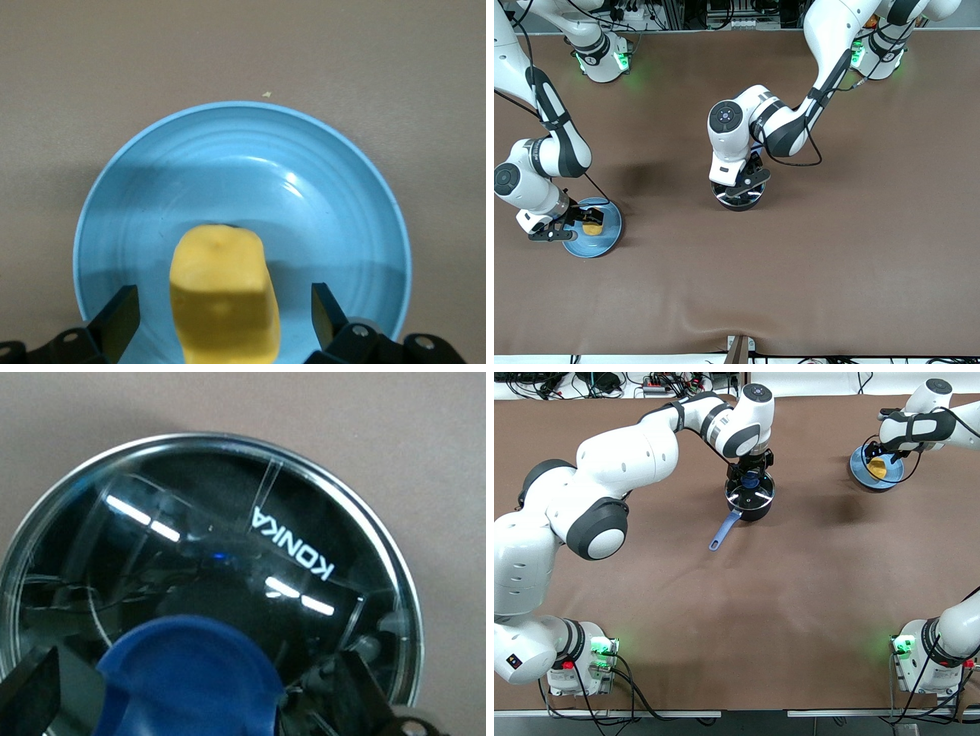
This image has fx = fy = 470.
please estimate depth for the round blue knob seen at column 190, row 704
That's 155 mm.

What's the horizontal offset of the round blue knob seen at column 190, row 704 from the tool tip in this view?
Best guess: 2 mm left.

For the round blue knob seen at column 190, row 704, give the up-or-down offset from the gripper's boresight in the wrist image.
5 mm down relative to the gripper axis.

